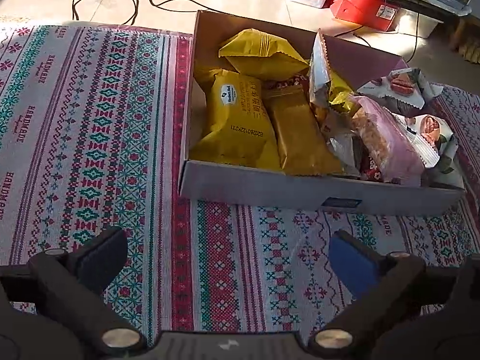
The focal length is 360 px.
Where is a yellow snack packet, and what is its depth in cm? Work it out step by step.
Pixel: (262, 55)
Endpoints: (257, 78), (271, 34)
Apparent size = √((271 − 257)² + (78 − 34)²) = 46 px
True size ≈ 4.0 cm
Distance from the camera = focal length × true size ÷ apparent size = 360 × 4.0 ÷ 46 = 31.3 cm
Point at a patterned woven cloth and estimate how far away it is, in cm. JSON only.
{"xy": [11, 139], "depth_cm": 25.9}
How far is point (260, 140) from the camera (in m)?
0.260
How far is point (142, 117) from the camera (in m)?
0.307
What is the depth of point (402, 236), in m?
0.282
